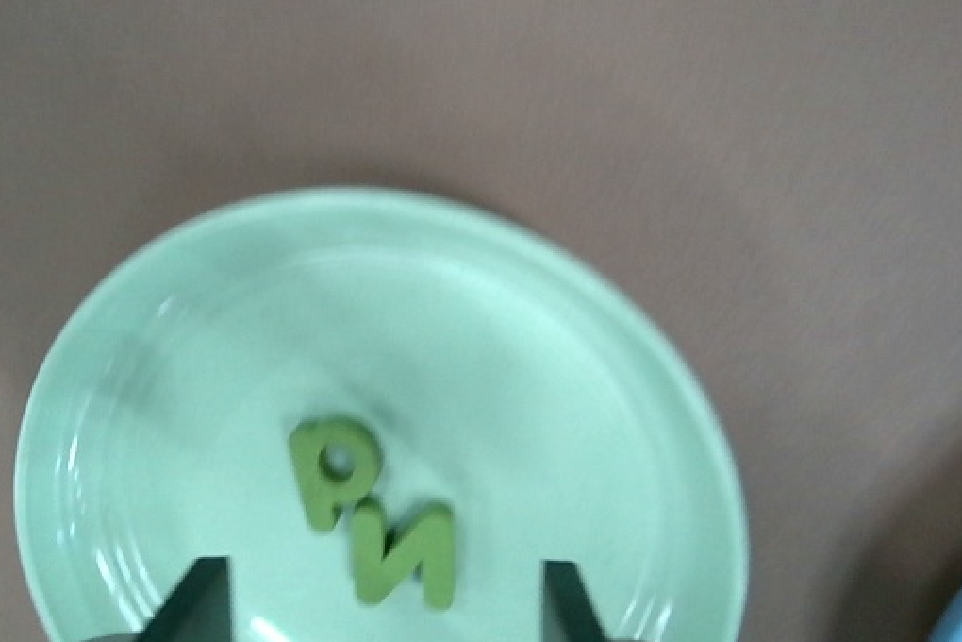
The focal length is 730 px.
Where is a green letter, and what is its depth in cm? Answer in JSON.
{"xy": [383, 559], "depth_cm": 20.2}
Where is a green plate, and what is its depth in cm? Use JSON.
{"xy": [523, 403], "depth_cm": 19.4}
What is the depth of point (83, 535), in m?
0.214
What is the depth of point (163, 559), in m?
0.224
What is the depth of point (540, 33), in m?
0.177
